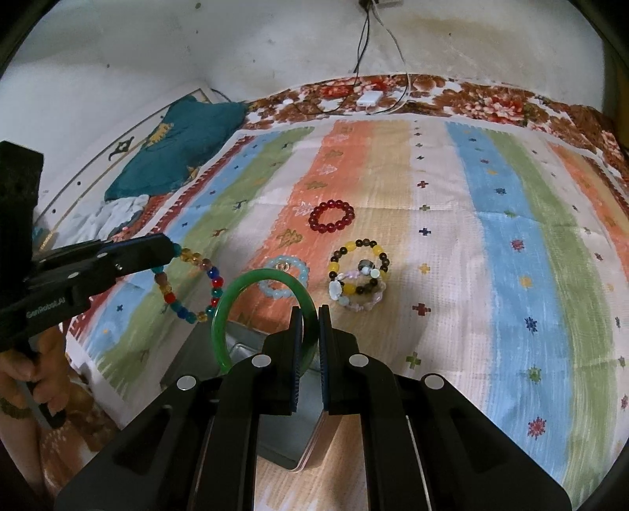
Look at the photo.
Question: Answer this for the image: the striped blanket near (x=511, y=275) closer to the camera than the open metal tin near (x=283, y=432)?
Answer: No.

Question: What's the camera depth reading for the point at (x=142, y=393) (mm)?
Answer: I'd estimate 217 mm.

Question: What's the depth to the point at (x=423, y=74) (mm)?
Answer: Its depth is about 660 mm.

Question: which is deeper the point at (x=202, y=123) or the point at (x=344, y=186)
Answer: The point at (x=202, y=123) is further.

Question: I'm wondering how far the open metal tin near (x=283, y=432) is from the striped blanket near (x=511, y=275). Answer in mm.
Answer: Close to 302 mm.

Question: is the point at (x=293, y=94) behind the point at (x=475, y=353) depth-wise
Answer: Yes.

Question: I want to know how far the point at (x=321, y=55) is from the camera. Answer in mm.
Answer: Close to 758 mm.

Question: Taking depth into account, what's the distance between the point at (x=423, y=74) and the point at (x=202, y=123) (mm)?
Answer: 889 mm or so.

